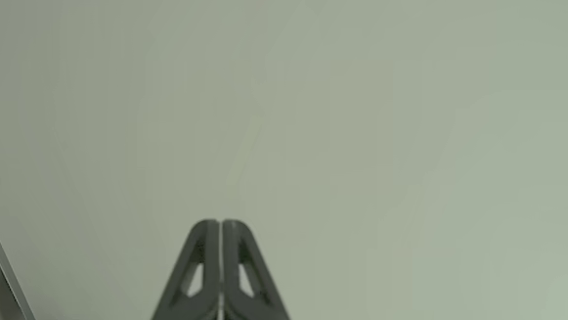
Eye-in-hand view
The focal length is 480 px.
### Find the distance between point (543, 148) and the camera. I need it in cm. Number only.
62.4

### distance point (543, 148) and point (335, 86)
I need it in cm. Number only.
26.3

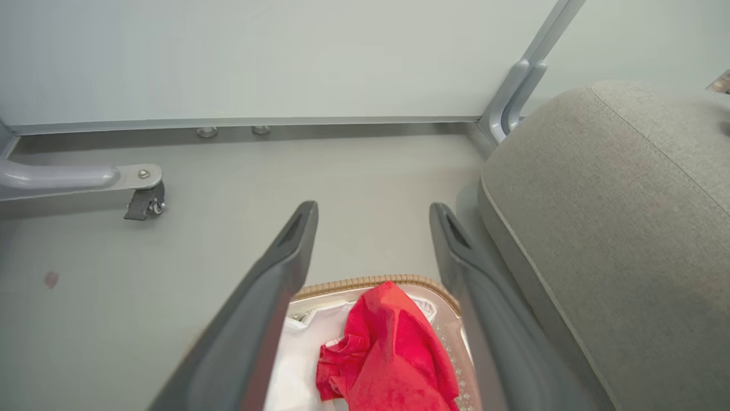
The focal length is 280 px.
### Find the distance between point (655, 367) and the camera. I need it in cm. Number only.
27.8

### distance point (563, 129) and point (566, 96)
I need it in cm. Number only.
5.7

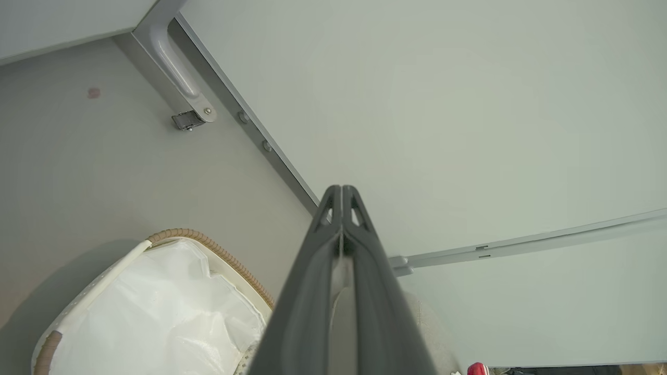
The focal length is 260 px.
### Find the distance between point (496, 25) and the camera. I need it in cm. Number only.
43.2

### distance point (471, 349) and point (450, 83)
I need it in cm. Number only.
134.1

